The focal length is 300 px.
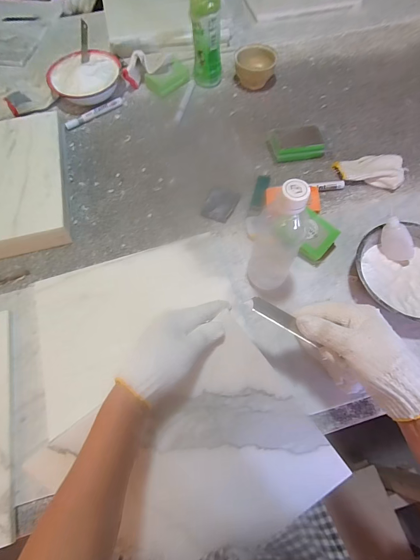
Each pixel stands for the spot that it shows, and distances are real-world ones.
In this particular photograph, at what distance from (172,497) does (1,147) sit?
668 mm

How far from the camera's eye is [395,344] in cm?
28.3

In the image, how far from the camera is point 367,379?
0.944 ft

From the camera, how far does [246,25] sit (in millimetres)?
794

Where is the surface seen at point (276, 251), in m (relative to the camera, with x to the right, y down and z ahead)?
(0.106, -0.045, 0.480)

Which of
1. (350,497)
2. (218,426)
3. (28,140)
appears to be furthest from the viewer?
(350,497)

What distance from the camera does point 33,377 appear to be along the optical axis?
42.9 cm

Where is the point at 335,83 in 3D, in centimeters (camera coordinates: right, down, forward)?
(30.0, -46.9, 71.6)

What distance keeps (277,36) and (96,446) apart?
0.969 m

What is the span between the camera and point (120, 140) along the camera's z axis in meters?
0.655

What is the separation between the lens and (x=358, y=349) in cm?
28.8

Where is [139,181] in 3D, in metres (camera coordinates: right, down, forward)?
(-0.142, -0.199, 0.604)

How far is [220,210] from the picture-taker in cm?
55.8

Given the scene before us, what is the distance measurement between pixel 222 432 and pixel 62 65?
2.683ft

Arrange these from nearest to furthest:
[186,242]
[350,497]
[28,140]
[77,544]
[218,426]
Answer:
[77,544] → [218,426] → [186,242] → [28,140] → [350,497]

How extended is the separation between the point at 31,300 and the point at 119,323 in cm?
15.1

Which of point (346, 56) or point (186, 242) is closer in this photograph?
point (186, 242)

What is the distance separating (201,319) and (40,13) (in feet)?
3.316

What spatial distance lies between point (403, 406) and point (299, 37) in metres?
0.894

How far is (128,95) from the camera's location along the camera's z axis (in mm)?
713

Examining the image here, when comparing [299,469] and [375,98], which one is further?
[375,98]

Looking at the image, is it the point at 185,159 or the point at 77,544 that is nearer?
the point at 77,544

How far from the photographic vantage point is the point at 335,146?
0.632 meters
